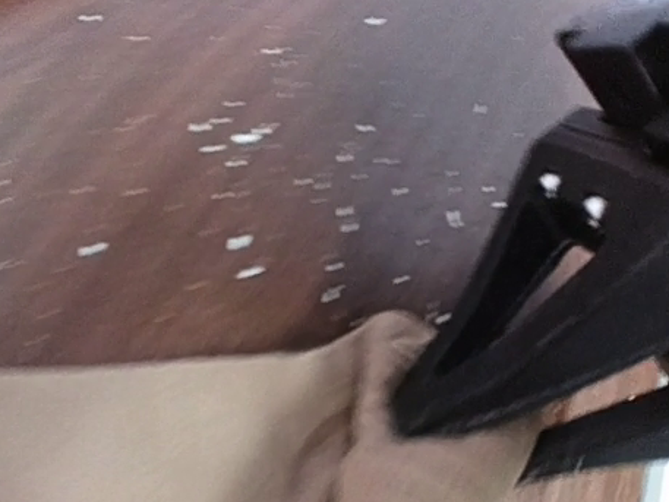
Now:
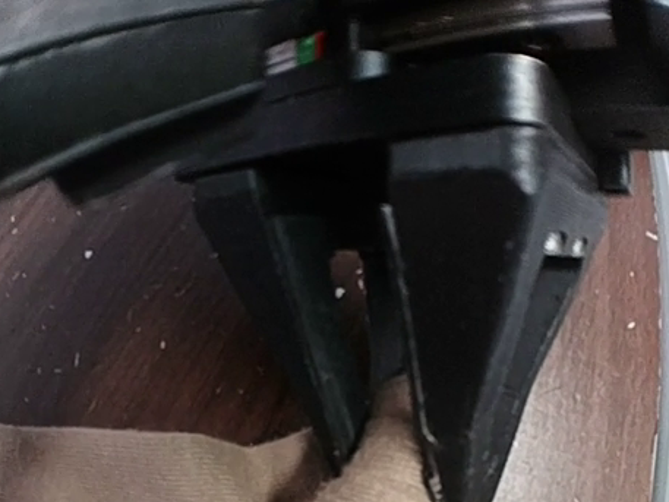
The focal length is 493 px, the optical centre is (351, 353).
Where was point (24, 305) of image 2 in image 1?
[11, 308]
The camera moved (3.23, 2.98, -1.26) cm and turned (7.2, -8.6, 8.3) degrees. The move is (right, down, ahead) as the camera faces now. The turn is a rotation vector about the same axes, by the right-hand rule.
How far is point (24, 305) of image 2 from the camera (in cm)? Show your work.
Match in image 1: (11, 308)
Lens distortion: too large to triangulate
Depth ≈ 13.3 cm
